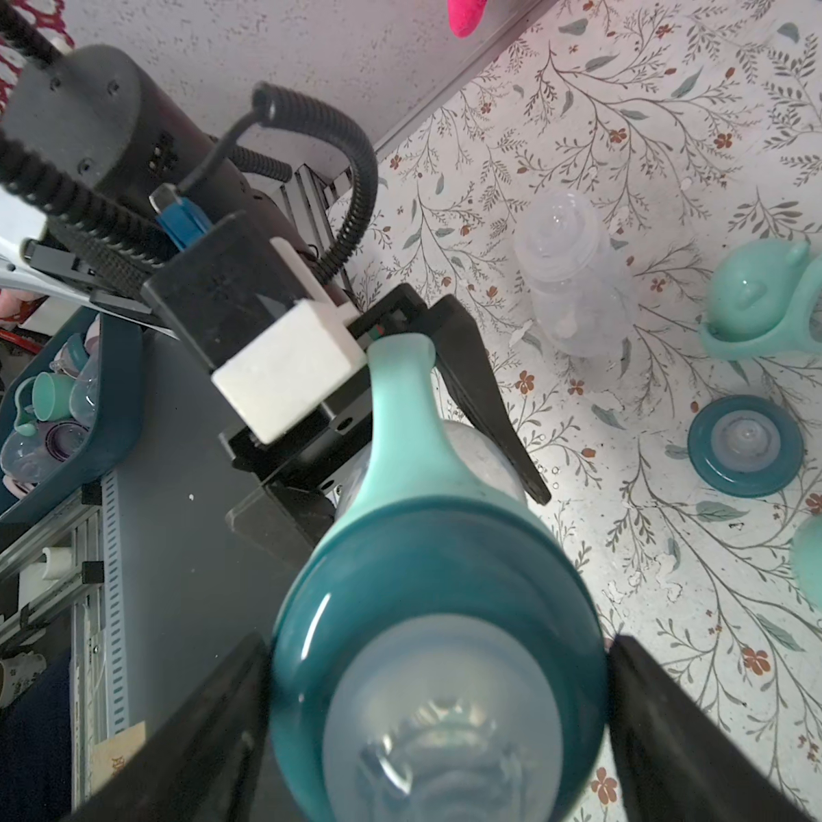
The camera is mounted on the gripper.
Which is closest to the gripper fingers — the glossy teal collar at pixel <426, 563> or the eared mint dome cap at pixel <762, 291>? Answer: glossy teal collar
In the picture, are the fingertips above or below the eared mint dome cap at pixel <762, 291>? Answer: below
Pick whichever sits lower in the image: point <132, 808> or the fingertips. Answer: point <132, 808>
